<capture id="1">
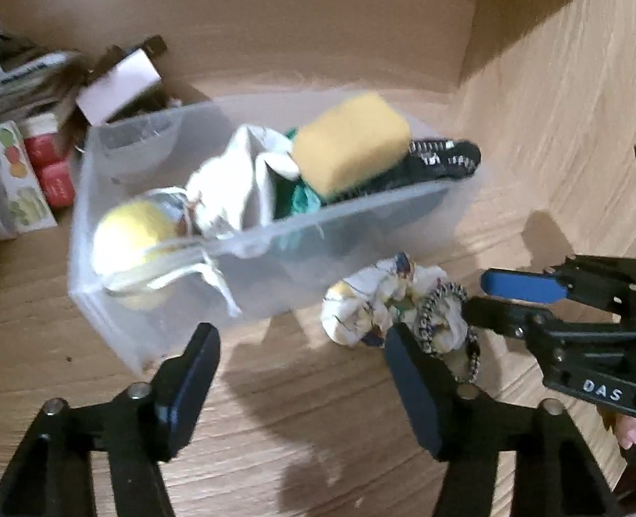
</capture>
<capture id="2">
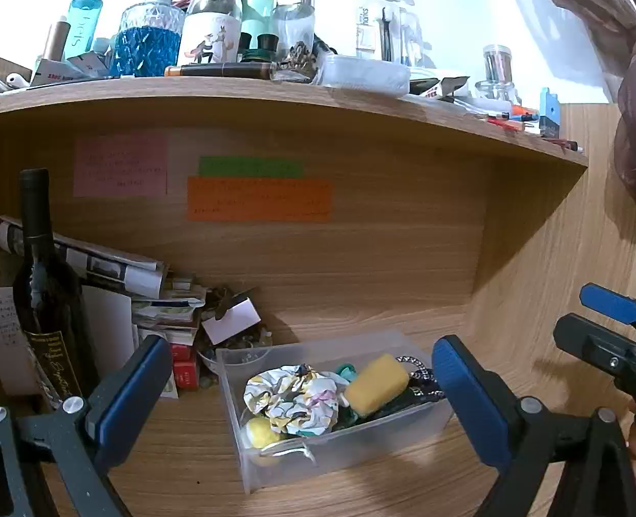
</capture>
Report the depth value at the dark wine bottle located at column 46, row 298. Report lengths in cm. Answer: 18.3
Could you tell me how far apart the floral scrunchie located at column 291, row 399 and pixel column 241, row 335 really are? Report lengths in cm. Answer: 16.6
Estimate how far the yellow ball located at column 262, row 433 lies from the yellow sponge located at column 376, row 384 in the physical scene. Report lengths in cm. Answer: 11.8
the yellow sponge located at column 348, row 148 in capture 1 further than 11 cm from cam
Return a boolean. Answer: True
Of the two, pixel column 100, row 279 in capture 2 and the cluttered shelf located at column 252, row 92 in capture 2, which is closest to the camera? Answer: cluttered shelf located at column 252, row 92 in capture 2
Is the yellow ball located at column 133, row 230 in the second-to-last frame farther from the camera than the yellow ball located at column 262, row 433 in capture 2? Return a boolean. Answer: False
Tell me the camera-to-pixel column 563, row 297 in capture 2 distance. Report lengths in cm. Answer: 37.1
